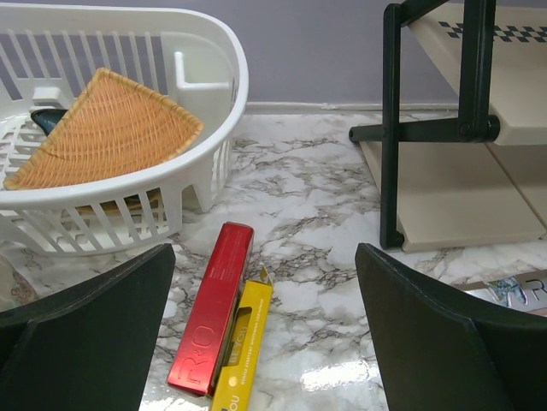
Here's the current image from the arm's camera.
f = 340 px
The red carton seen at [198, 360] lies roughly 226 mm from the fingertips.
The depth of the yellow carton seen at [232, 394] is 317 mm.
Lining my fingers up with the yellow carton seen at [232, 394] takes a sideways move of 35 mm left.
